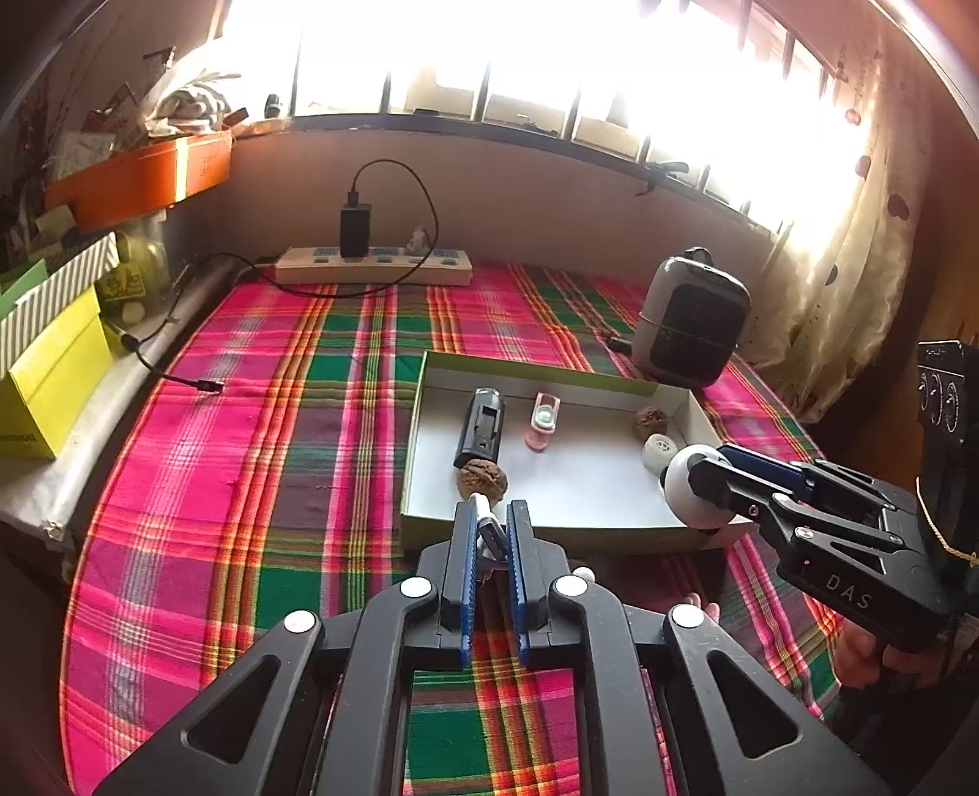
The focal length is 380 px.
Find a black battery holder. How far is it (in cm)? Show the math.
Position in the image: (481, 426)
Edges: (463, 425), (501, 435)
Apparent span = √((501 − 463)² + (435 − 425)²) = 39 px
Real span ≈ 2.6 cm
Distance = focal length × real span / apparent span = 380 × 2.6 / 39 = 25.3 cm
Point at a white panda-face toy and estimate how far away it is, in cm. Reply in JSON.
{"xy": [692, 490], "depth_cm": 15.8}
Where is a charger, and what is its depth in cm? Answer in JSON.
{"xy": [355, 231], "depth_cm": 40.6}
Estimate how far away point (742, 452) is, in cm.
16.4
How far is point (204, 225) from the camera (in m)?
0.369
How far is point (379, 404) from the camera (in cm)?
27.9
